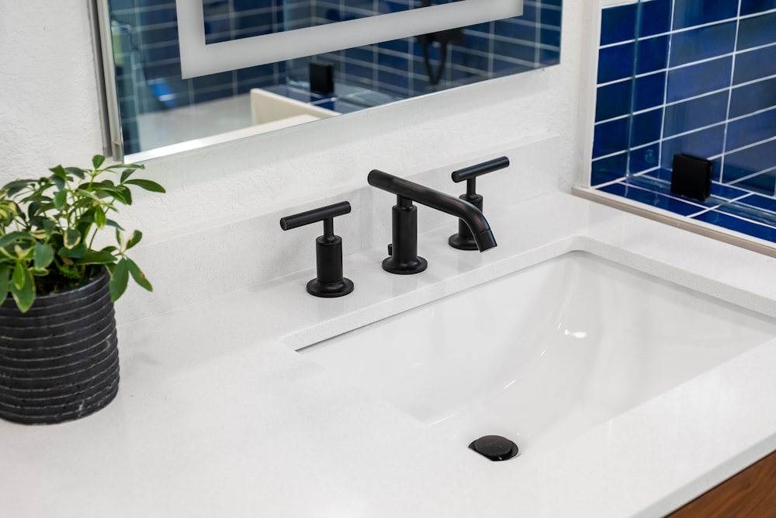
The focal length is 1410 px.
- the black lever handle at (324, 250) tip-to-tip length: 0.1 metres
- est. distance the black drain cover at (494, 447) to the black lever handle at (324, 250): 0.3 metres
- camera range to the black lever handle at (324, 250): 1.6 metres
